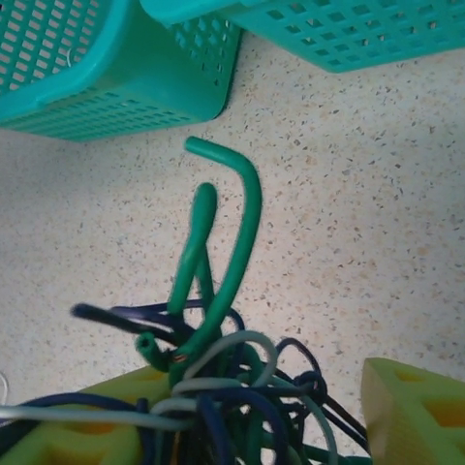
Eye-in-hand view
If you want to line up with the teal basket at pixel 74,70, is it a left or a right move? left
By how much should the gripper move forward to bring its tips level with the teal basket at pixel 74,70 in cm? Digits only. 12.1
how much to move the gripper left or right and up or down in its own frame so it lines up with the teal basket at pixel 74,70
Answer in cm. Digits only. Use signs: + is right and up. -9.6, 6.4
